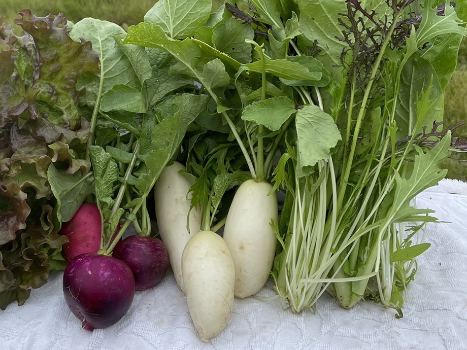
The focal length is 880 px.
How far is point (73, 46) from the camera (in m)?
0.988
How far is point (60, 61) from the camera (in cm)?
98.8
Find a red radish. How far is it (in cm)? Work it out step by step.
Pixel: (98, 289)
Opposite edges: (86, 253), (109, 325)
Apparent span = sqrt((109 - 86)^2 + (325 - 253)^2) = 76 px
Physical span: about 7.6 cm
Distance = focal length * physical span / apparent span = 880 * 7.6 / 76 = 88.0 cm
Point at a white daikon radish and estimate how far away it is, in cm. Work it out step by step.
Pixel: (174, 214)
Opposite edges: (172, 164), (181, 288)
Apparent span = sqrt((181 - 172)^2 + (288 - 164)^2) = 124 px
Physical span: about 14.0 cm
Distance = focal length * physical span / apparent span = 880 * 14.0 / 124 = 99.4 cm
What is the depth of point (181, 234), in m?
0.965
